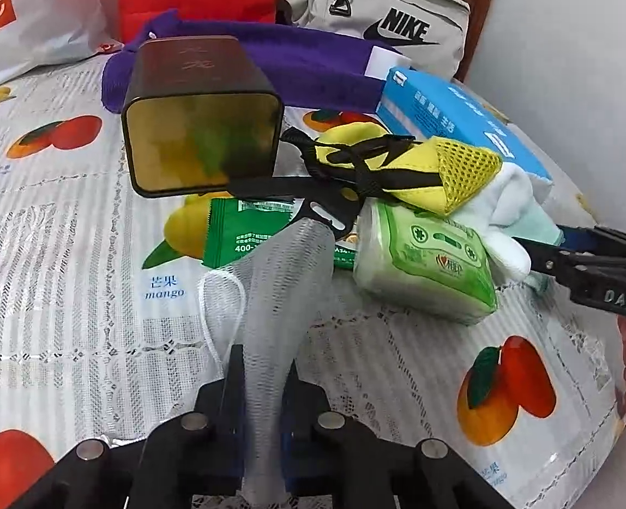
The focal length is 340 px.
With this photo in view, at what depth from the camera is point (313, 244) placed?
0.13 meters

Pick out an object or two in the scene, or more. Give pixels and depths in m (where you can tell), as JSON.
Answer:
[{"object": "fruit-print tablecloth", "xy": [19, 274], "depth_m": 0.115}, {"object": "white mesh face mask", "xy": [280, 285]}, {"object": "green wet-wipe pack", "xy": [422, 268], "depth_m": 0.140}, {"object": "dark tin", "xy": [205, 126], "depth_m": 0.151}, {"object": "green sachet", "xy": [248, 231], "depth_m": 0.162}]

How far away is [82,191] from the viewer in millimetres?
160

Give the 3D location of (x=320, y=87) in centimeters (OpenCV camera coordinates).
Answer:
(1.2, -14.8, 27.2)

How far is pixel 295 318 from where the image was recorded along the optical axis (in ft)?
0.37

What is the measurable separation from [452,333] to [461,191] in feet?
0.23

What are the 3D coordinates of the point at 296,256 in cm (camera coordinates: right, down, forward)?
(-0.6, 0.1, 12.6)

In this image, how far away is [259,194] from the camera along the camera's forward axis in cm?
17.9

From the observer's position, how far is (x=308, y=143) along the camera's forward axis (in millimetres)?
172

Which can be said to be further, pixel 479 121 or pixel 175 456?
pixel 479 121

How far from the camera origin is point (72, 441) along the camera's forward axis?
82 millimetres

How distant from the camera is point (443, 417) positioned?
0.13 metres

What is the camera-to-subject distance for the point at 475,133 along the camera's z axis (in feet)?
0.67

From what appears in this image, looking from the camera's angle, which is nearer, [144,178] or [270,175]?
[144,178]

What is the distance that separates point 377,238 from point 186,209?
0.328 feet

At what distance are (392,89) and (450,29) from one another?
0.36m

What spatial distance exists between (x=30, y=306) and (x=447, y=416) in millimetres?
192

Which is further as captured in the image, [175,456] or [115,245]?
[115,245]
